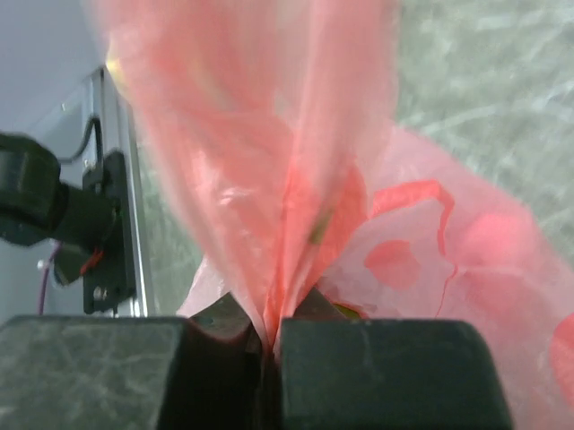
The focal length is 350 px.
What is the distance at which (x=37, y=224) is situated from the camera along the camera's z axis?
0.318 metres

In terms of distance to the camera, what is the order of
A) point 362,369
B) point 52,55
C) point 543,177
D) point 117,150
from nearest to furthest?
point 362,369 → point 543,177 → point 117,150 → point 52,55

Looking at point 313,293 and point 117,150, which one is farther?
point 117,150

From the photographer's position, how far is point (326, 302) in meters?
0.089

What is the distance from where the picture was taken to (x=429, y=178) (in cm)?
24.9

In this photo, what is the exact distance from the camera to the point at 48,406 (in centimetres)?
2.9

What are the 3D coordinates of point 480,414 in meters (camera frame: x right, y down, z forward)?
(0.015, 0.017, 0.029)

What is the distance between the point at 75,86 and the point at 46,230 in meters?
0.348

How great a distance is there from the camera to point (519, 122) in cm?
23.5

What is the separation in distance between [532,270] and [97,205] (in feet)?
1.292

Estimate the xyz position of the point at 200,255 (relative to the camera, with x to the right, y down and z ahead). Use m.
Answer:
(-0.088, 0.040, 0.334)

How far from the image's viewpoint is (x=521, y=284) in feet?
0.666

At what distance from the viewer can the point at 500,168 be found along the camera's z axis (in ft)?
0.762

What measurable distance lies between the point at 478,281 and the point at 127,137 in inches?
17.04

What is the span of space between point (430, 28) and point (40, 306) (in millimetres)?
516

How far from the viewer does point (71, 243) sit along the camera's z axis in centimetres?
36.9

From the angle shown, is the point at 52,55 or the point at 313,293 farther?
the point at 52,55
